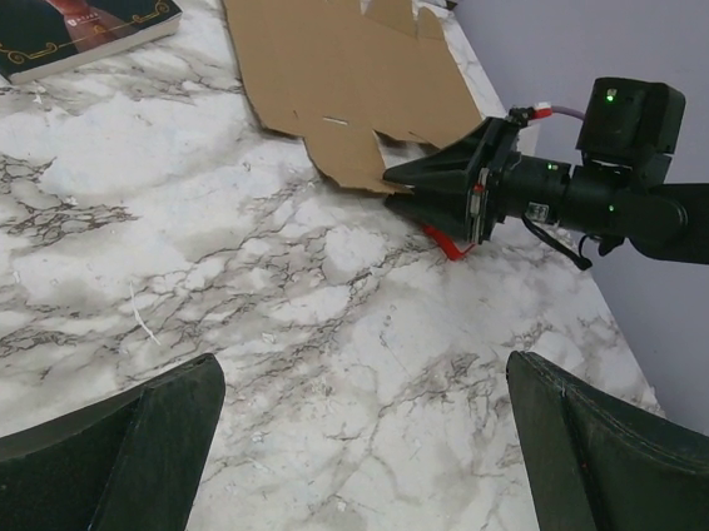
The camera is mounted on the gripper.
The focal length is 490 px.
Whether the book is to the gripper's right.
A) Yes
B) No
B
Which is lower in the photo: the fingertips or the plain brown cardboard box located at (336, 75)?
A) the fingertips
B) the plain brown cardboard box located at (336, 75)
A
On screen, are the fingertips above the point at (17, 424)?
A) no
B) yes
B
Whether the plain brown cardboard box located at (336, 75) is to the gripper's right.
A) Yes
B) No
B
